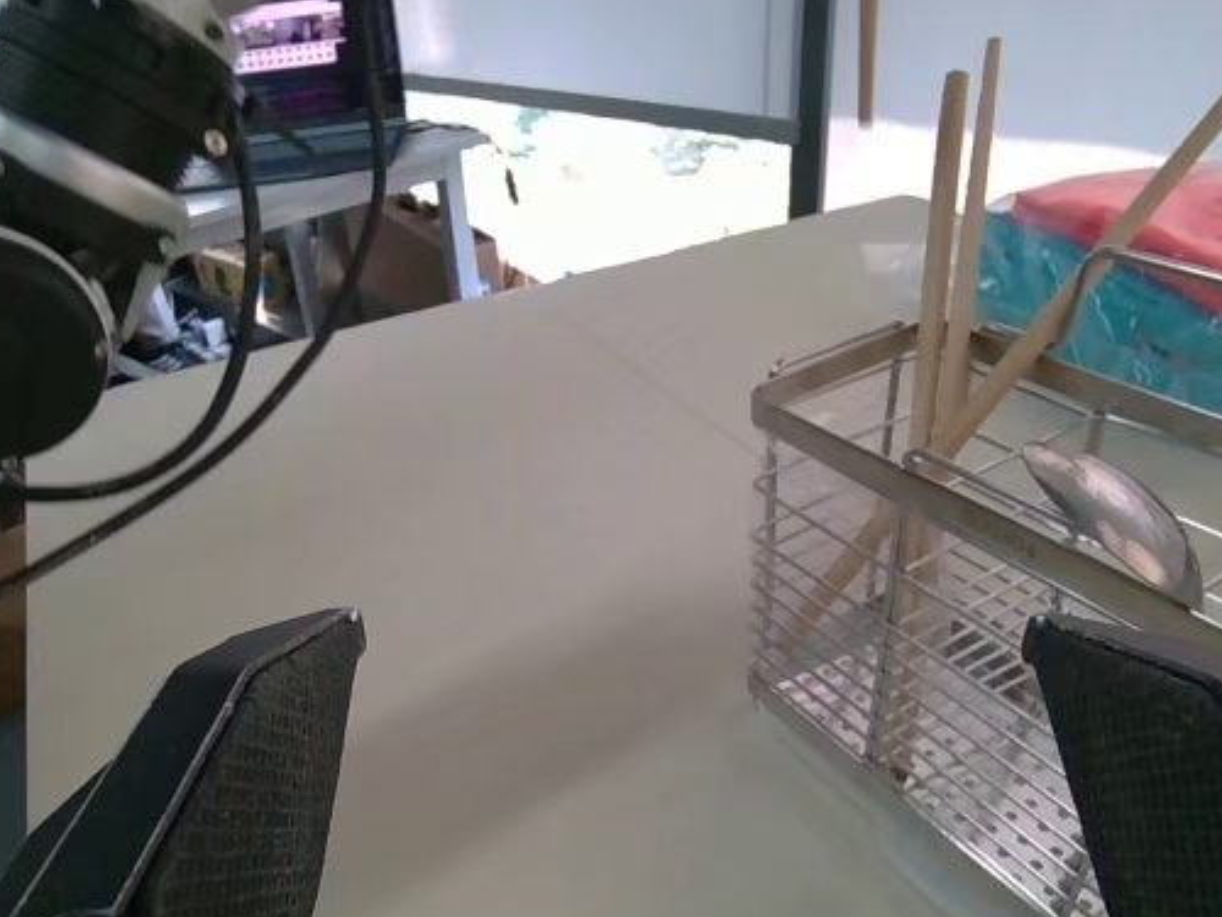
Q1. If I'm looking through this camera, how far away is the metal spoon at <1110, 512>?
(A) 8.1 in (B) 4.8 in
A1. A

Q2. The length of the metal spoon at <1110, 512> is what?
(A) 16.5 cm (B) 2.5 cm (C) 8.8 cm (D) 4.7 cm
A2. D

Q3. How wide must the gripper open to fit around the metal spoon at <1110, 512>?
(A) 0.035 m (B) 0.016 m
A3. B

